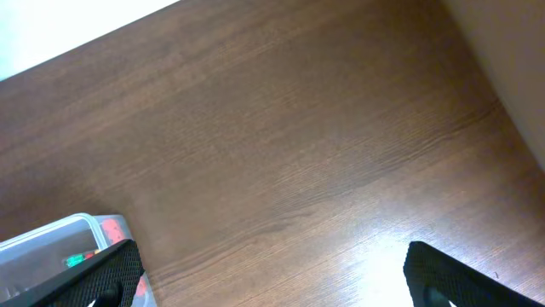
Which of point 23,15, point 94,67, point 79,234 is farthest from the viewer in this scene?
point 94,67

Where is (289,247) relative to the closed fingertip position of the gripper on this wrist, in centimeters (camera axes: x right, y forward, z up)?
(3.0, 33.6, -11.4)

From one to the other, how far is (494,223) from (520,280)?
0.09 m

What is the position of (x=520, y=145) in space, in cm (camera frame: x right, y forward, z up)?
(41.6, 45.4, 1.2)

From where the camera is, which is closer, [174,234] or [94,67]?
[174,234]

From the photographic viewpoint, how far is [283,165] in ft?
1.46

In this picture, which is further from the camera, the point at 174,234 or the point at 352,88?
the point at 352,88

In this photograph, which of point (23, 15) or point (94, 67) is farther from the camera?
point (94, 67)

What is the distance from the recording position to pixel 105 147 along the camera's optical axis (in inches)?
17.53

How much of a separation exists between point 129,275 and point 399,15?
0.55 m

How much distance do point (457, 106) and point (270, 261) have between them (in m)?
0.40

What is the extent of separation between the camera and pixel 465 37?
0.47 metres

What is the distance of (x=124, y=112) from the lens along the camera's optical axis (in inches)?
17.83

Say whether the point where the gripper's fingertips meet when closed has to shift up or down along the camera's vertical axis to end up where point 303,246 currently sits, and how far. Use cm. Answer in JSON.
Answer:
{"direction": "down", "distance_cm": 11.1}

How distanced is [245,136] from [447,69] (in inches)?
14.25

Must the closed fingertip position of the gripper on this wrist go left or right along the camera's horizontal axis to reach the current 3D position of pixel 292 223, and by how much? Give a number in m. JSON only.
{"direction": "right", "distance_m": 0.036}

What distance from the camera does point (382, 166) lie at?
0.45m

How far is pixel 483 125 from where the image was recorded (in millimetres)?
457

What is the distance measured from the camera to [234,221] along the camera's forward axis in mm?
435

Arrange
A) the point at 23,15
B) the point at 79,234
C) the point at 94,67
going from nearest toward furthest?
the point at 23,15
the point at 79,234
the point at 94,67

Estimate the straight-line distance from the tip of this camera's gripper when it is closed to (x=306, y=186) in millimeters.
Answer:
353

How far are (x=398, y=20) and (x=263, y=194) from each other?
1.244 feet

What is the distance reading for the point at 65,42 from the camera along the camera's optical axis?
0.44m

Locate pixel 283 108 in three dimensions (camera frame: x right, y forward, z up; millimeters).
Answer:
(23, 457, 72)

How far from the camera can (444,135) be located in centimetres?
45.5

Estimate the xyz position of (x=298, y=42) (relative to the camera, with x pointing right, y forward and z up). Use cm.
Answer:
(4.9, 47.1, 18.8)

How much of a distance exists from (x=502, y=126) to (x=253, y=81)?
1.391 ft
